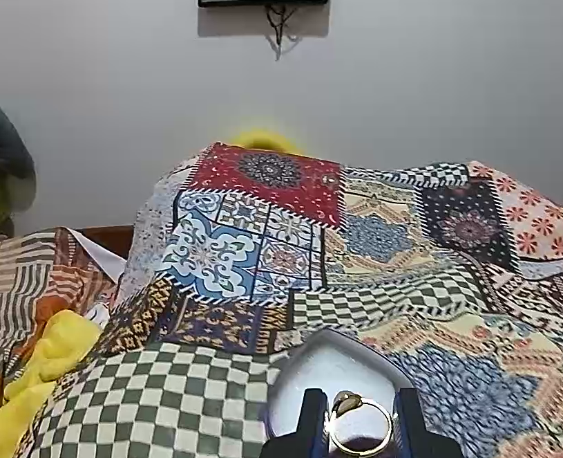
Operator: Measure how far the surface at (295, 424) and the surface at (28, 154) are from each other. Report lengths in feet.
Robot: around 5.2 ft
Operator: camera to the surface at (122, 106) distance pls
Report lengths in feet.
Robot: around 4.5 ft
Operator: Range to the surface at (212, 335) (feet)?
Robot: around 1.2 ft
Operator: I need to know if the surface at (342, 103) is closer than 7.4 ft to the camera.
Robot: yes
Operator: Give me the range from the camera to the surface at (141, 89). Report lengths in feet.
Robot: around 4.4 ft
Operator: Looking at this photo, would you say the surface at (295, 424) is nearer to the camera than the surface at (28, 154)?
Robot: yes
